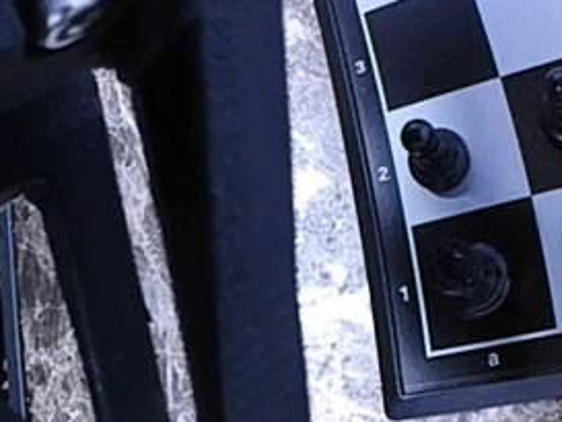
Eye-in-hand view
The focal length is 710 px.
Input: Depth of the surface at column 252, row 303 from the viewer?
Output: approx. 6.3 centimeters
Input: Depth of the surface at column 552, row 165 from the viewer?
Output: approx. 16.3 centimeters
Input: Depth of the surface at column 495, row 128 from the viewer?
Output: approx. 17.1 centimeters
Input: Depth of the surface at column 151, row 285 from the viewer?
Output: approx. 23.1 centimeters
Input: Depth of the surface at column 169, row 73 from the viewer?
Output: approx. 6.1 centimeters
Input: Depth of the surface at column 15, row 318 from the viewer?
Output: approx. 25.9 centimeters
